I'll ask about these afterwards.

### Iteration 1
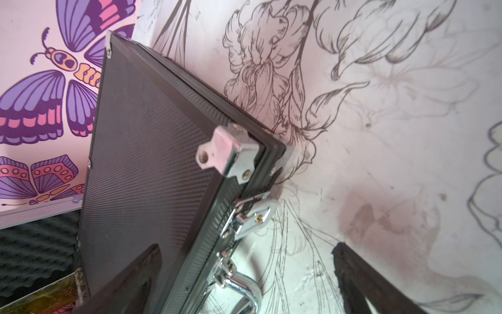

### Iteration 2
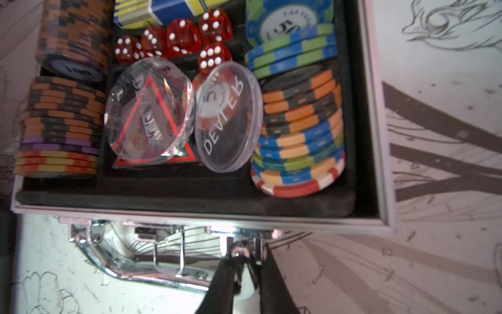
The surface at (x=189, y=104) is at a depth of 9.6cm.
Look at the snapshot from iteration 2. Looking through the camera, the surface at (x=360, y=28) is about 7.1cm away.
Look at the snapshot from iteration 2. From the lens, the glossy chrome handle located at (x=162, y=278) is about 11.2cm away.
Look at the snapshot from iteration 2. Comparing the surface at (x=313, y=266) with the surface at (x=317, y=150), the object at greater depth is the surface at (x=313, y=266).
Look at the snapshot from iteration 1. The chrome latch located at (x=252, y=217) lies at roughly 10.9cm from the camera.
